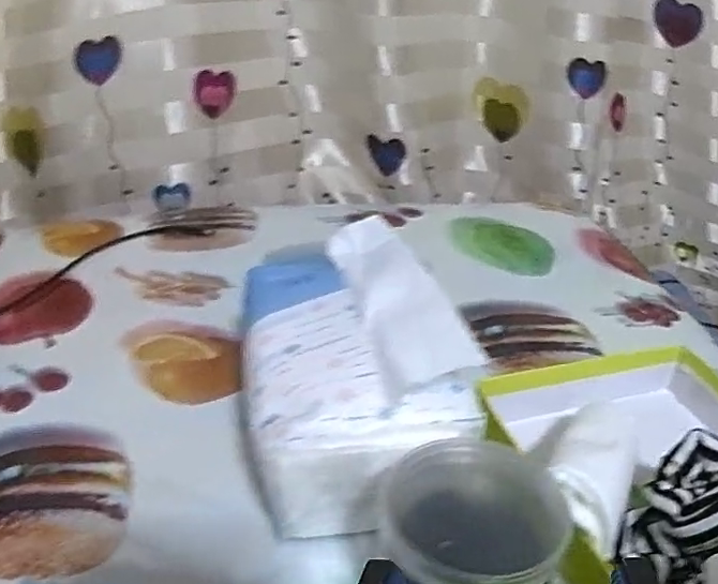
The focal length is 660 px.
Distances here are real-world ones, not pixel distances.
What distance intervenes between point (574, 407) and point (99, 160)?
1.642 feet

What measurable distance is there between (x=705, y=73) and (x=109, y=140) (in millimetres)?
686

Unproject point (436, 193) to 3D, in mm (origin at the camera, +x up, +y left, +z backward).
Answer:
(111, -84, -736)

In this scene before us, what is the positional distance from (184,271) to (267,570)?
0.269 m

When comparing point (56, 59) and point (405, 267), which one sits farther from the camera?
point (56, 59)

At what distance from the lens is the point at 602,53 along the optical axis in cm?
65.1

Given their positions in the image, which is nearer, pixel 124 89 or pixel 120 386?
pixel 120 386

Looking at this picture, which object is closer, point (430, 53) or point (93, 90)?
point (93, 90)

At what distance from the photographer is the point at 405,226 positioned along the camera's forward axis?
1.848 ft

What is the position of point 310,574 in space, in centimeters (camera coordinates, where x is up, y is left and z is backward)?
(-11.6, 2.4, -25.8)

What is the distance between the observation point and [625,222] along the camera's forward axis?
826mm

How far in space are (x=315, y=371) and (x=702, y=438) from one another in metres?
0.173

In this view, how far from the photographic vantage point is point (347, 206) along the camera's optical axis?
1.943ft

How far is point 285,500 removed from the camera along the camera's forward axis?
10.16 inches

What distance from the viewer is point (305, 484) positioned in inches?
9.94

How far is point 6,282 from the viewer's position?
456mm

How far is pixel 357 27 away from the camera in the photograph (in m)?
0.637

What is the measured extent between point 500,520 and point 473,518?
1.0 cm

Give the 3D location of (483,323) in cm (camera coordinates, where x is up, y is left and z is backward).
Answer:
(-2.1, -8.4, -44.0)

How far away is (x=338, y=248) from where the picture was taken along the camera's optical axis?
351 millimetres

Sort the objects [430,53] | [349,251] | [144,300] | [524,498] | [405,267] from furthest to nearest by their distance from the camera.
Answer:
[430,53], [144,300], [349,251], [405,267], [524,498]

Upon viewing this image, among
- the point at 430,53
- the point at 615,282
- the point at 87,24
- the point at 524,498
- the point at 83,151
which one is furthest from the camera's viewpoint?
the point at 430,53
